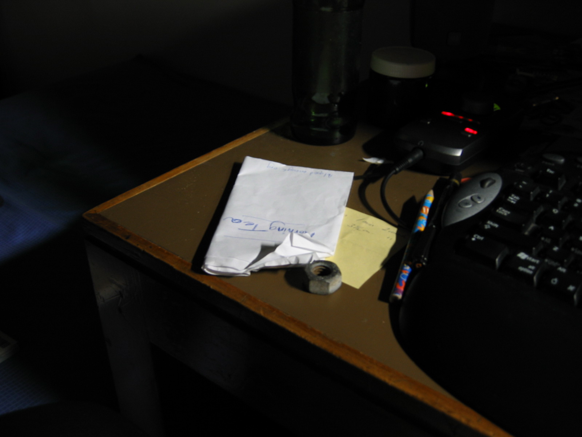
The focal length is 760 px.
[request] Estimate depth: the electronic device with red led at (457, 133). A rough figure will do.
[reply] About 0.78 meters.
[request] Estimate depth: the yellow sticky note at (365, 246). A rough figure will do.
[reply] About 0.68 meters.
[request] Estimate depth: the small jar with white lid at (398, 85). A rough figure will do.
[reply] About 0.85 meters.
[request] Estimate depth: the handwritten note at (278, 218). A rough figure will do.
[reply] About 0.71 meters.
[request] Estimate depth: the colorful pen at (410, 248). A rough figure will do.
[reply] About 0.65 meters.
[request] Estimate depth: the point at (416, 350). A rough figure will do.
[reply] About 0.58 meters.
